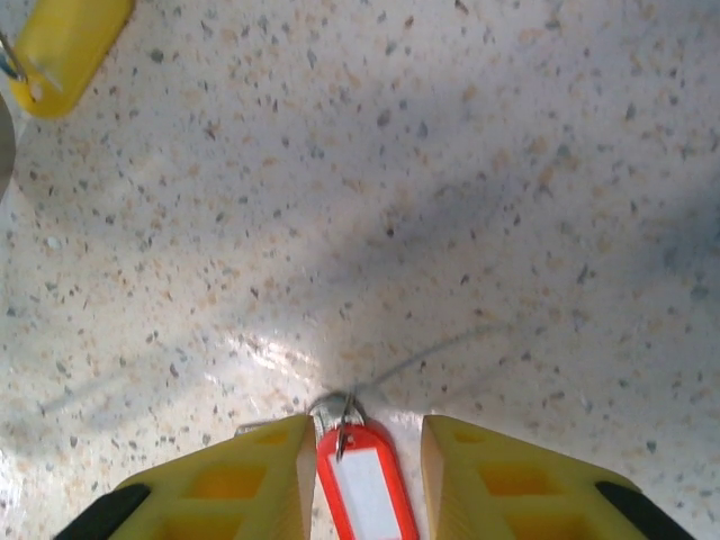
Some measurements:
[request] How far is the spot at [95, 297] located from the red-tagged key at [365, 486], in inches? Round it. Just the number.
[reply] 4
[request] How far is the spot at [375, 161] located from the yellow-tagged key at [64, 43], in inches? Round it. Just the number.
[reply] 4
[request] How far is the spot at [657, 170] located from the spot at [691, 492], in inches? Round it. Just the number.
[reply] 3
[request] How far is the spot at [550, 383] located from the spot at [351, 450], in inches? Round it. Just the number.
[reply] 2
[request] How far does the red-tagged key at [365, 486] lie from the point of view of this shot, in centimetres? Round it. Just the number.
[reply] 12
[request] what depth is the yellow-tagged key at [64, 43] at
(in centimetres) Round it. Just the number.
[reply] 12
